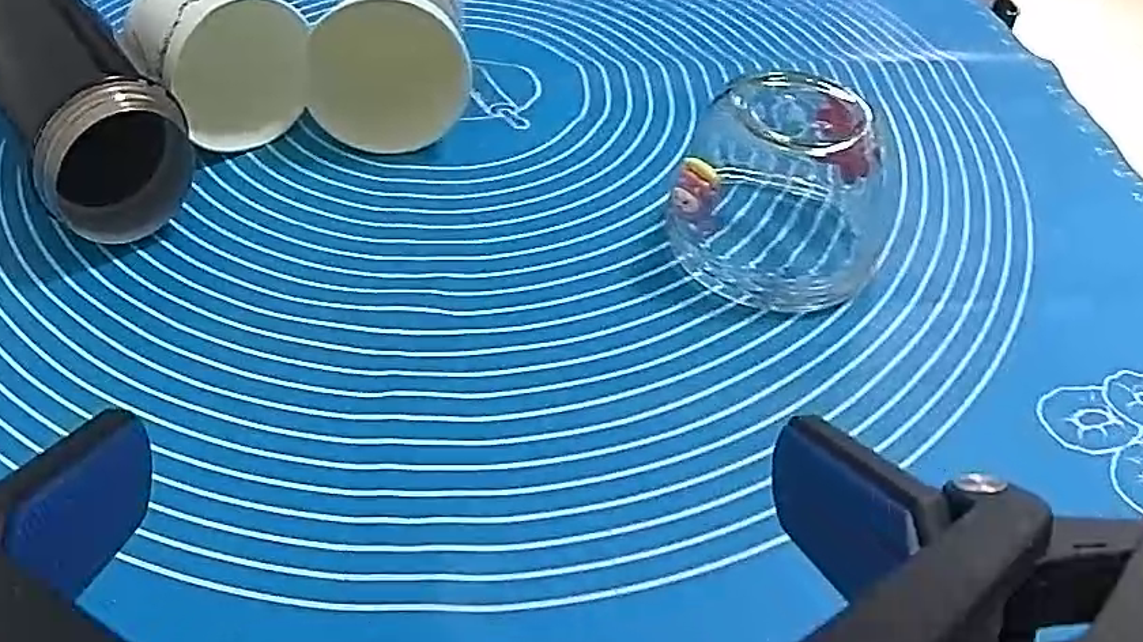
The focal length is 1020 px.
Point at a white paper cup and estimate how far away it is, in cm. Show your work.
Position in the image: (392, 64)
Endpoints: (310, 53), (468, 53)
Span in the image = 468 - 310 = 158 px
Real span ≈ 6.5 cm
Depth = focal length × real span / span in the image = 1020 × 6.5 / 158 = 42.0 cm
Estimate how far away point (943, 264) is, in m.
0.374
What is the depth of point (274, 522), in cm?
27.7
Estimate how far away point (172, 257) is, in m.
0.377
